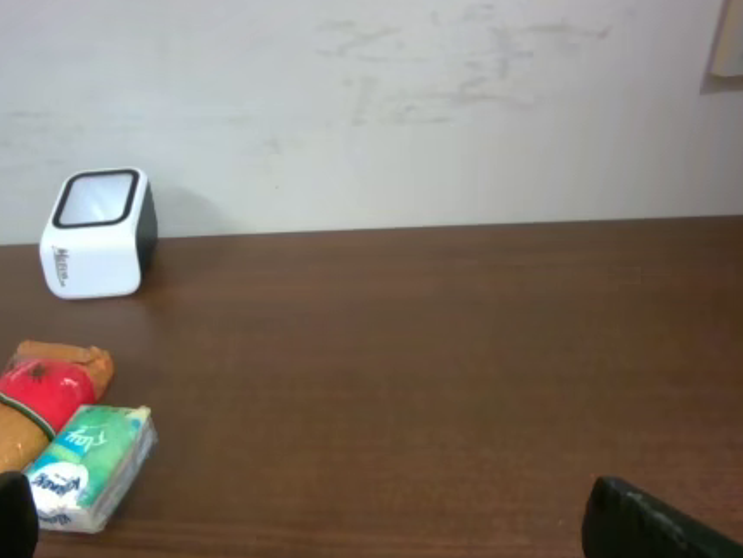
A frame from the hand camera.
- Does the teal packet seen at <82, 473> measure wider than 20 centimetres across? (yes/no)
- No.
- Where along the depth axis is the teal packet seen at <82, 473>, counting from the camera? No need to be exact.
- 30 centimetres.
